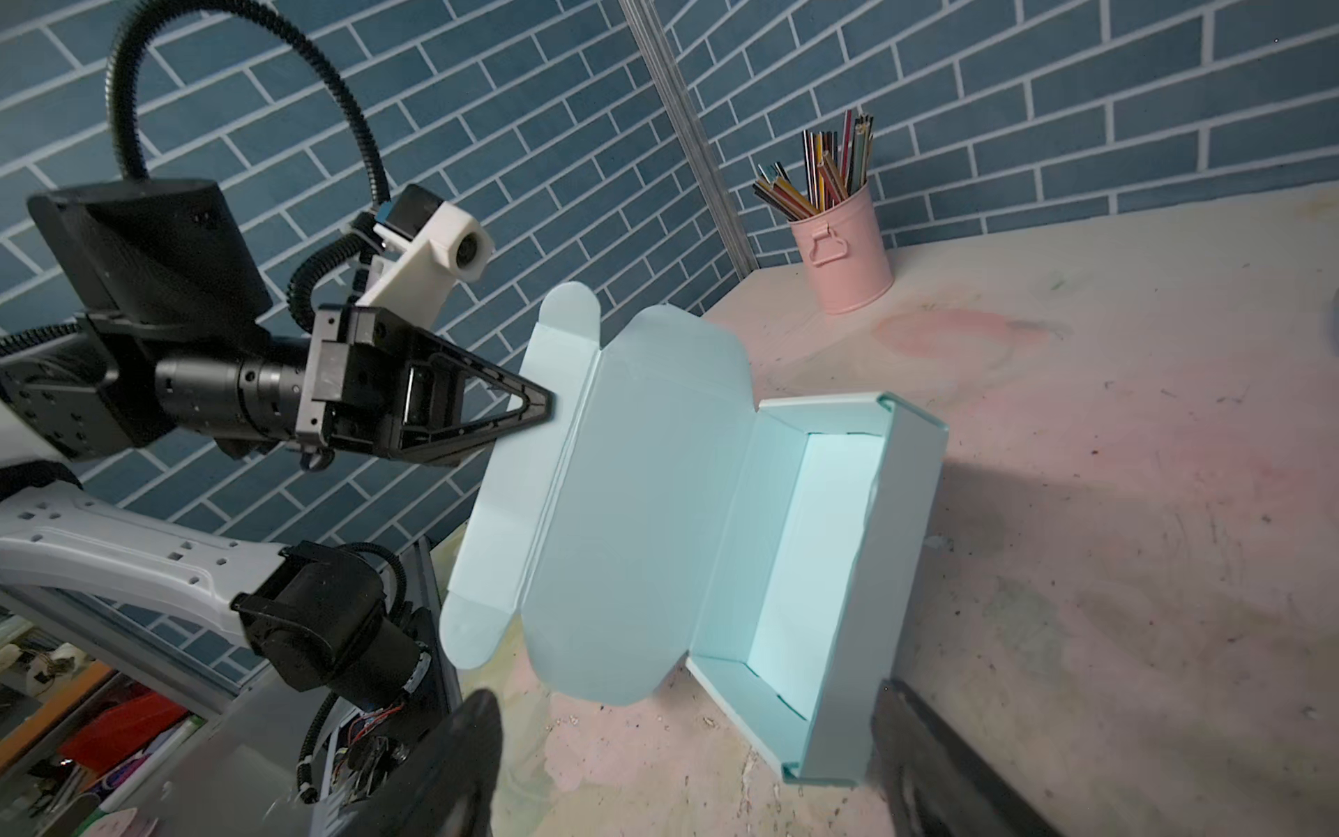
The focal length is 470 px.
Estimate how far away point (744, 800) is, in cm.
24.1
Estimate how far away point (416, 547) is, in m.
0.70
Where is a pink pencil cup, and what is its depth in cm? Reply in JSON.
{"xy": [839, 239], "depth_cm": 53.2}
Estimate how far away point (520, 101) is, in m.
0.69
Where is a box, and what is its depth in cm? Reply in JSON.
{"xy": [681, 521], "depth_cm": 27.6}
